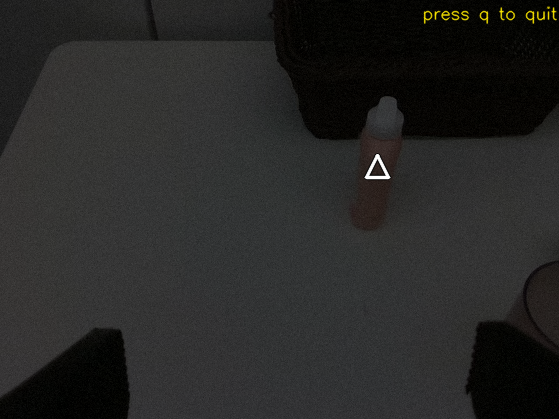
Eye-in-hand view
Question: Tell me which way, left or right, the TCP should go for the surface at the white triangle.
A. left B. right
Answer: B

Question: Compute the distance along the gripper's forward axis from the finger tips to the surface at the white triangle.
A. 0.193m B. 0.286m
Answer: B

